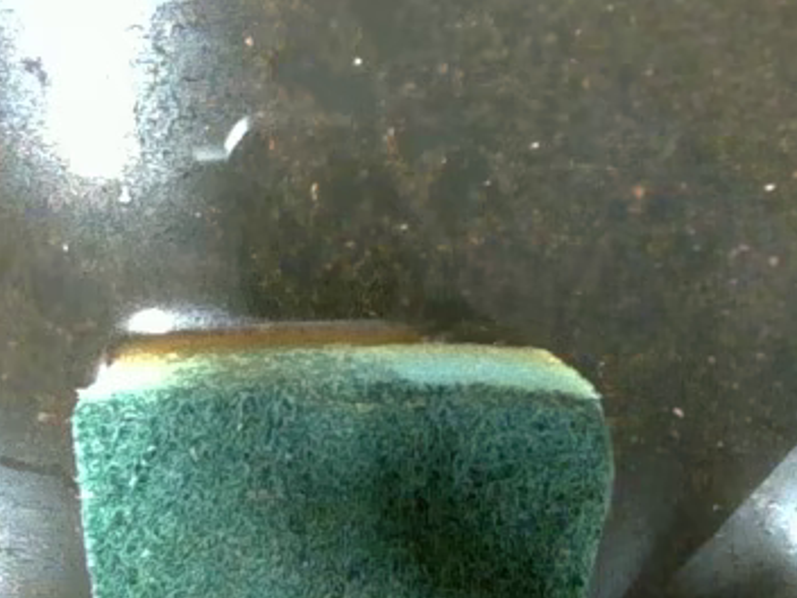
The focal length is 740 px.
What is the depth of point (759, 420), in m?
0.108
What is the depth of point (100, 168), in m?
0.092
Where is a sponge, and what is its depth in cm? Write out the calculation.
Position in the image: (340, 556)
Edge pixels: (87, 558), (594, 558)
Size in pixels = 594 − 87 = 507 px
Real size ≈ 5.3 cm
Depth = focal length × real size ÷ size in pixels = 740 × 5.3 ÷ 507 = 7.7 cm
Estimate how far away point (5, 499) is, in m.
0.102
